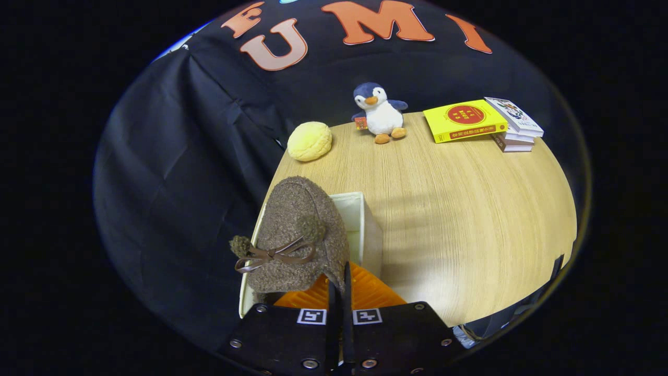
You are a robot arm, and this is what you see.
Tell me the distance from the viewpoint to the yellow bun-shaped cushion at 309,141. 52.6 centimeters
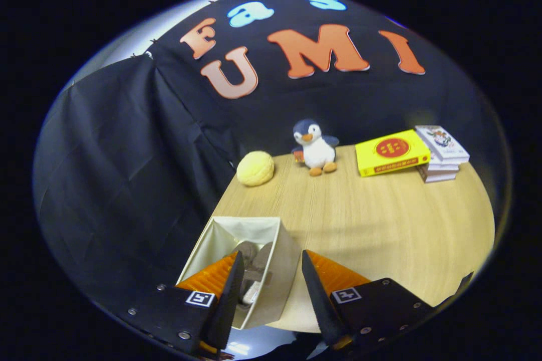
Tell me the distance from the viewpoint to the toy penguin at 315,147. 55.0 centimeters
